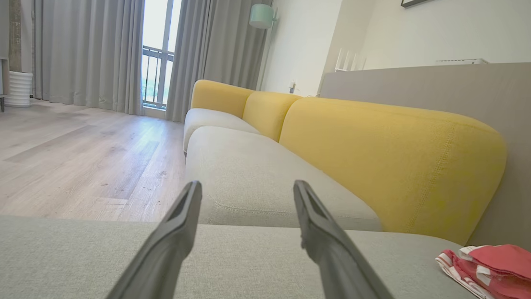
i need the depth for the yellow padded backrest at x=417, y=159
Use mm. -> 680mm.
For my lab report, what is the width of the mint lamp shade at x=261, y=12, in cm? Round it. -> 29cm.
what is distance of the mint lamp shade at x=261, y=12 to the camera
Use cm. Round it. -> 282cm.
